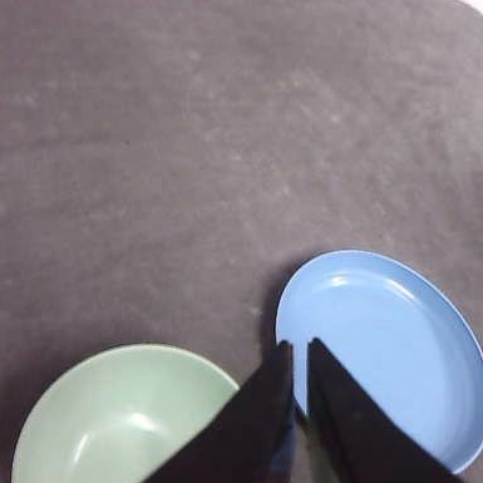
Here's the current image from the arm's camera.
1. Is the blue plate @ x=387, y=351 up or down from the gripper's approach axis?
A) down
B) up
A
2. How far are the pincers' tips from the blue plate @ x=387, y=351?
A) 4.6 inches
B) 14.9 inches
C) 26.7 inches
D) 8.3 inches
B
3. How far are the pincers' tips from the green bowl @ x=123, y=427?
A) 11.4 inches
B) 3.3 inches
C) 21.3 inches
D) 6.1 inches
A
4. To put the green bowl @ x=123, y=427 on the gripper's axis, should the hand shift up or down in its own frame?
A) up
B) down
B
